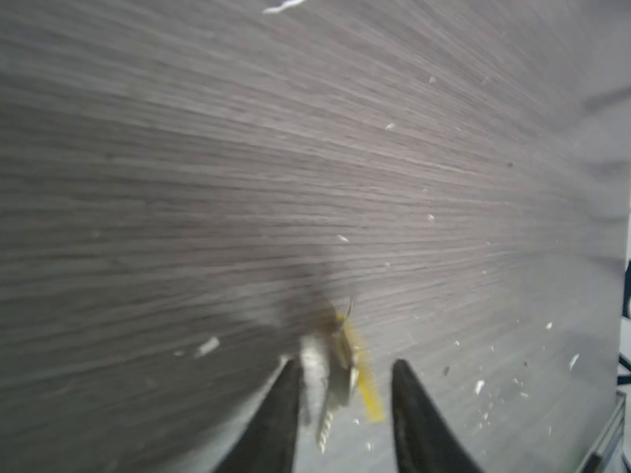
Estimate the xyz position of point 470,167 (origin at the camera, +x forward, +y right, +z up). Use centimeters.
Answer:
(16.0, 10.1, 4.2)

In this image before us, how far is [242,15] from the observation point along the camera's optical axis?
0.088 m

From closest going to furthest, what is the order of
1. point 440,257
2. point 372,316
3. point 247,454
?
point 247,454 → point 372,316 → point 440,257

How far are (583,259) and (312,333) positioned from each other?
38.4 centimetres

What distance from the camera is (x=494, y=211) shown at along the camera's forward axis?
17.9cm

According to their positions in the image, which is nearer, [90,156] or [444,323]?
[90,156]

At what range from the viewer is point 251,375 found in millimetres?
101

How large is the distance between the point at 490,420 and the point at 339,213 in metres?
0.209

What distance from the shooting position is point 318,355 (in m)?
0.114

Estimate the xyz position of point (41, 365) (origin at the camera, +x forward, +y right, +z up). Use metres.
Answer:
(0.075, -0.067, -0.030)

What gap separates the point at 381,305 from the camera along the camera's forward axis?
0.130 metres

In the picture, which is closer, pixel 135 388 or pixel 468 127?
pixel 135 388

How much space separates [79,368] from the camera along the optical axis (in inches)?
3.08

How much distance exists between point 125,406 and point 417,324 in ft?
0.418

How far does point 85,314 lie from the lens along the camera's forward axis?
3.05 inches

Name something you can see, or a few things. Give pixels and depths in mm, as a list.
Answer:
- yellow tag (368, 393): 128 mm

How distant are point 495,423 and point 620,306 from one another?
0.477m

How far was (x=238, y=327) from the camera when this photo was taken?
0.097 m
